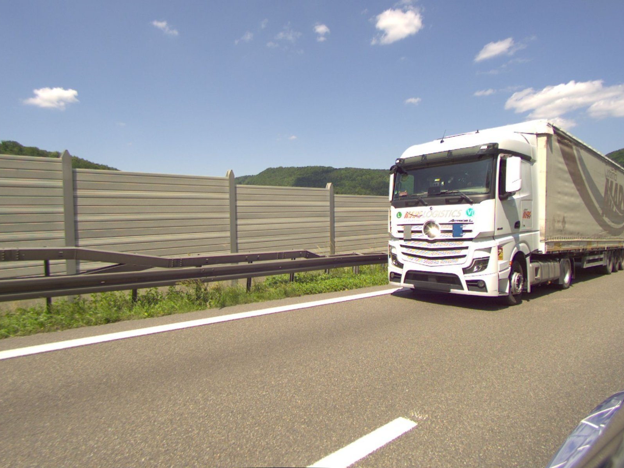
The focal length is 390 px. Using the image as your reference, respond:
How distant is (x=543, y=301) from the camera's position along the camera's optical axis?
28.7 feet

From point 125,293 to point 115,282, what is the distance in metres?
0.76

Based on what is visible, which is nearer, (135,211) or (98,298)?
(98,298)

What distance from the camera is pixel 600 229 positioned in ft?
43.0

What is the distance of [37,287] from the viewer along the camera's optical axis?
5680mm

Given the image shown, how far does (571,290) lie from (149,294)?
10249 mm

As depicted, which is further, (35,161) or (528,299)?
(528,299)

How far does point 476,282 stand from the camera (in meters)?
9.04

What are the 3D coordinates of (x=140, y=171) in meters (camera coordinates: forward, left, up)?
(8.68, 3.97, 1.40)

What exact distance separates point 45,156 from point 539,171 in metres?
10.7

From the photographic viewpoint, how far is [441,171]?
10.4 meters

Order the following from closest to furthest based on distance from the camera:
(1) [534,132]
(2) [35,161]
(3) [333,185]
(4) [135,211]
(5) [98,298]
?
1. (5) [98,298]
2. (2) [35,161]
3. (4) [135,211]
4. (1) [534,132]
5. (3) [333,185]

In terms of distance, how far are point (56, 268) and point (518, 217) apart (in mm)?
9478

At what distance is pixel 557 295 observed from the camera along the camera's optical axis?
9542 millimetres

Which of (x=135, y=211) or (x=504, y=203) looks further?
(x=135, y=211)

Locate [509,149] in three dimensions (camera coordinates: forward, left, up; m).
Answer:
(7.89, -3.85, 1.60)

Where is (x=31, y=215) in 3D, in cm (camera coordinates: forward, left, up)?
(719, 550, 34)

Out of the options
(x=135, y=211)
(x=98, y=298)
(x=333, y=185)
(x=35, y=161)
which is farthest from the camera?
(x=333, y=185)

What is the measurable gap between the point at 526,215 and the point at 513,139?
5.22 feet

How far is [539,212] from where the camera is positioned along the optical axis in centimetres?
925

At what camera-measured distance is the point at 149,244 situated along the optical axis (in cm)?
888

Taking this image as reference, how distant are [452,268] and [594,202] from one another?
735 centimetres

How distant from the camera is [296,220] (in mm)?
12106
